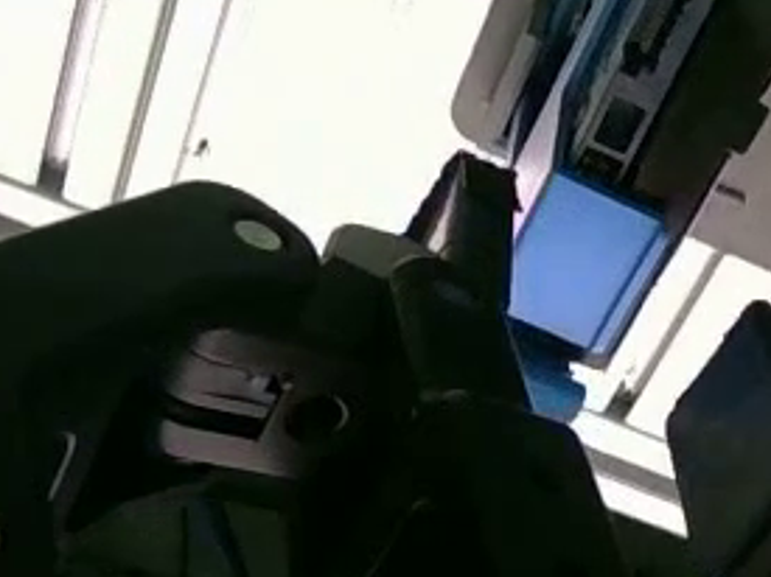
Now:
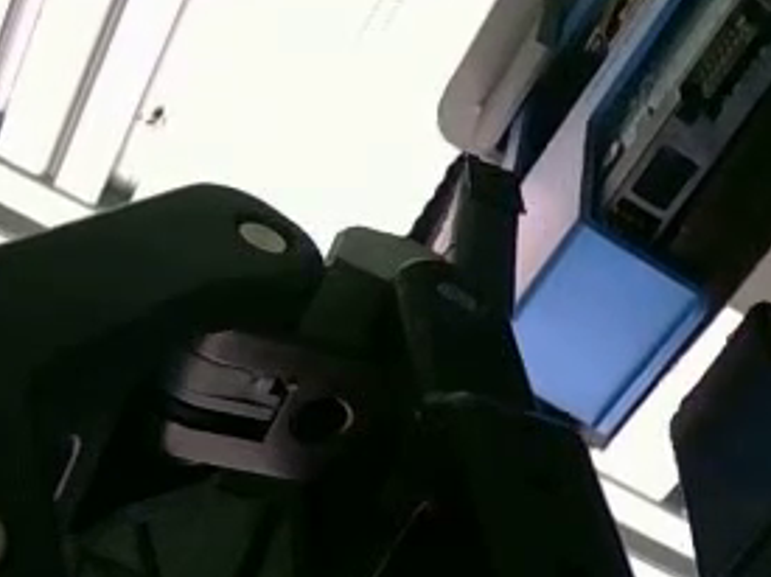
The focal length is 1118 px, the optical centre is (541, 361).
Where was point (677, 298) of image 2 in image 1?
[644, 227]
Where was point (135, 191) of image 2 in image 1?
hidden
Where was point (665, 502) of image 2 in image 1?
hidden
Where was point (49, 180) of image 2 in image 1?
hidden
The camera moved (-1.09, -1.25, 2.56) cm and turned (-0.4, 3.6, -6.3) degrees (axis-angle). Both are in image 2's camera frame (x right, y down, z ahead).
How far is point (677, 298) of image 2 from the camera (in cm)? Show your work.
Match in image 1: (644, 227)
Lens distortion: small
Without the rotation = (644, 227) rotated by (0.4, -3.6, 6.3) degrees = (588, 228)
Disparity in x = 588 - 677 = -89 px
Pixels from centre = 588 - 541 = 47 px
Depth = (focal length × move right - pixels from centre × move ahead) / disparity = (1118 × (-1.09) - 47 × 2.56) / (-89) = (-1218.62 - 120.32) / (-89) = -1338.94 / (-89) = 15.0 cm
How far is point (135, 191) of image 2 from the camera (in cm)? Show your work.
Match in image 1: hidden, so can't triangulate
Estimated depth ≈ 32.4 cm
